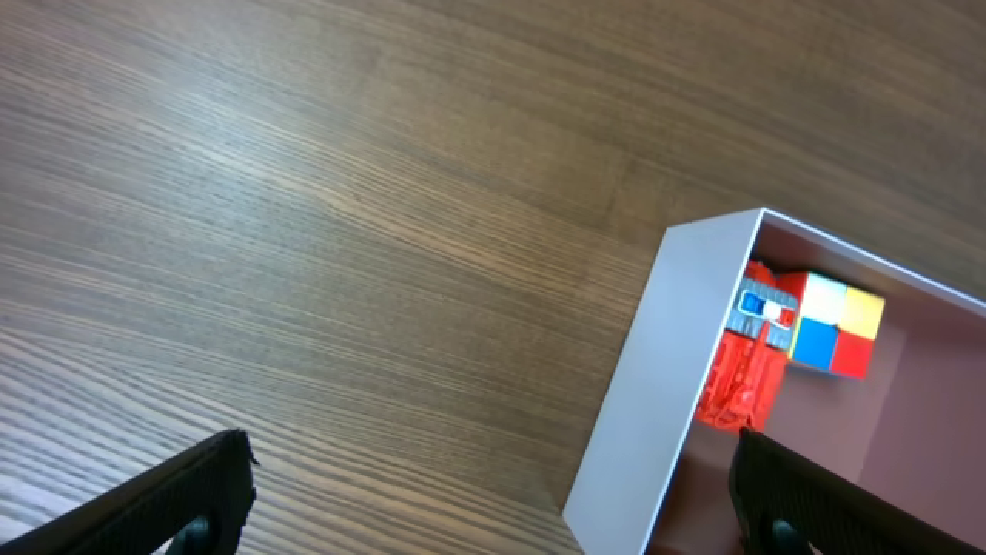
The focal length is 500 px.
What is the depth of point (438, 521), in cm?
29.4
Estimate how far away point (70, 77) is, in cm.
26.9
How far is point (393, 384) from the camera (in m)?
0.290
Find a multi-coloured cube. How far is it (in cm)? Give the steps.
Pixel: (840, 313)
Edges: (811, 365), (835, 281)
Size in the image = sqrt((835 - 811)^2 + (365 - 281)^2) = 87 px
True size: about 4.8 cm
Depth = focal length * true size / size in the image = 500 * 4.8 / 87 = 27.6 cm
